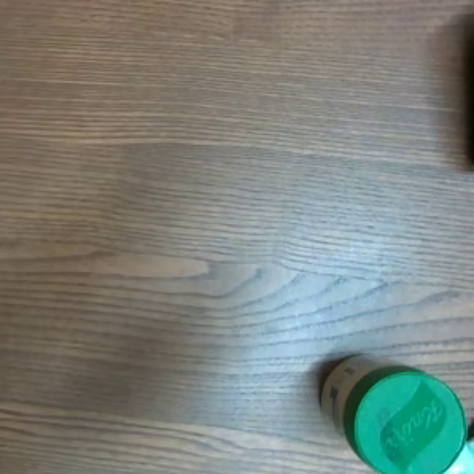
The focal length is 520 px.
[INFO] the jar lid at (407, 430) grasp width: 0.064 m.
